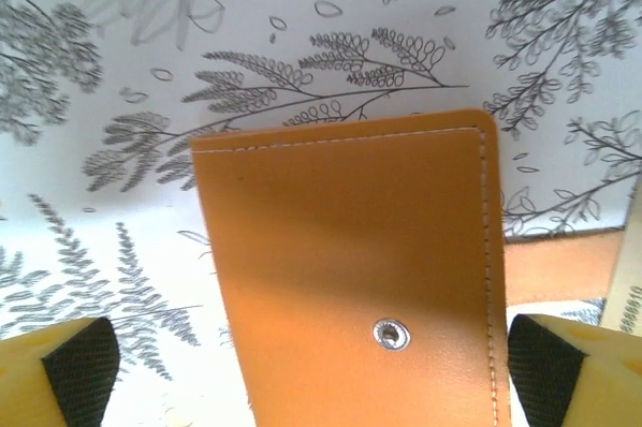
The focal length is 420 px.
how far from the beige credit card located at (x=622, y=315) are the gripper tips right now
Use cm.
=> 10.0 cm
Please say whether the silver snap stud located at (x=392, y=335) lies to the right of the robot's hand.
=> yes
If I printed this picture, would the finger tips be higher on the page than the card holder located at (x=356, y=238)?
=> no
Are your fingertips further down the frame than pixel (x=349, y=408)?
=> no
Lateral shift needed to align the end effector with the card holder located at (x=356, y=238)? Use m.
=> right: 0.011 m
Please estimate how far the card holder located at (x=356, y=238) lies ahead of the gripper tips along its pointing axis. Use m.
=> 0.012 m
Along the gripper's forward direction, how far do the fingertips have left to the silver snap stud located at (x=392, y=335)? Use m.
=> 0.006 m
